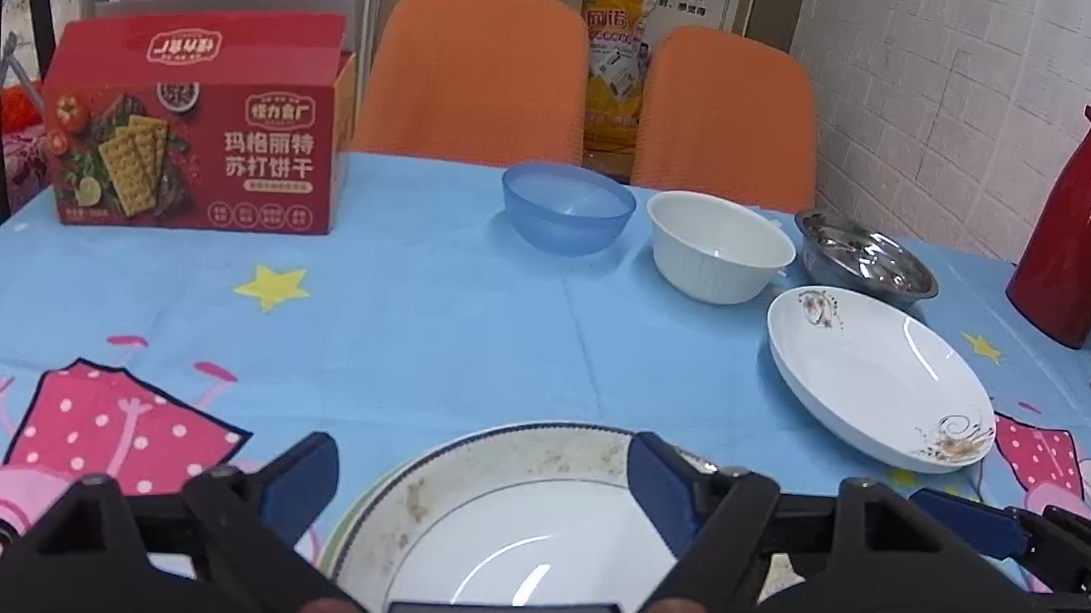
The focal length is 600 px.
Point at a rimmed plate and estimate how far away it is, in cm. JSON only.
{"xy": [881, 381], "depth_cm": 35.6}
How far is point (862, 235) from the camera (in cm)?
48.0
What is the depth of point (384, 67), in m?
0.905
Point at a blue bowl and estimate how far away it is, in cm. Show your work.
Location: (564, 227)
Endpoints: (505, 200), (628, 219)
Apparent span = sqrt((628 - 505)**2 + (219 - 200)**2) = 124 px
Physical span ~ 8.7 cm
Depth = focal length * physical span / apparent span = 600 * 8.7 / 124 = 42.1 cm
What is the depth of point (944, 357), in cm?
34.9
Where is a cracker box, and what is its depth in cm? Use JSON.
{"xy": [202, 120], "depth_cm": 34.7}
